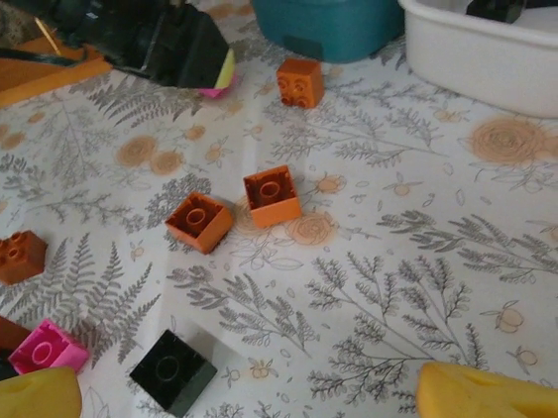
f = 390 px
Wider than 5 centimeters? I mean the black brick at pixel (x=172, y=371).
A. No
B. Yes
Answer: A
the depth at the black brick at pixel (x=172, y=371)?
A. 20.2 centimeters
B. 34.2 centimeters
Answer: A
